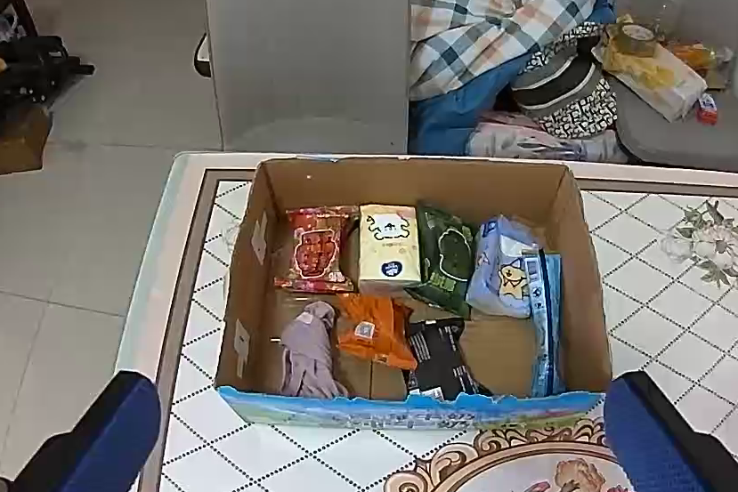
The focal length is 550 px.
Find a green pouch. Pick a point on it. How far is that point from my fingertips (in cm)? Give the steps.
Where the fingertips would meet: pixel (377, 357), depth ≈ 13.1 cm
Green pouch: pixel (447, 256), depth ≈ 55.2 cm
Forward = object depth − fingertip depth = 55.2 − 13.1 = 42.1 cm
Right of the fingertips ≈ 7.0 cm
Down from the fingertips ≈ 0.7 cm
Straight-line distance = √(forward² + right² + down²) = √(42.1² + 7.0² + 0.7²) = 42.7 cm
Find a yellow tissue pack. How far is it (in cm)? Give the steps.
Position in the image: (389, 243)
Opposite edges: (357, 249), (419, 250)
Size in pixels = √((419 − 357)² + (250 − 249)²) = 62 px
Actual size ≈ 6.4 cm
Distance = focal length × actual size / size in pixels = 550 × 6.4 / 62 = 56.8 cm
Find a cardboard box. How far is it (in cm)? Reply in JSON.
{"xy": [589, 287], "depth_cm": 48.1}
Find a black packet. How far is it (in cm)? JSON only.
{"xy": [438, 354], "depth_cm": 51.7}
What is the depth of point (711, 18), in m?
1.15
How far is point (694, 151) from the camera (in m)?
1.09
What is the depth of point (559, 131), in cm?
121.1
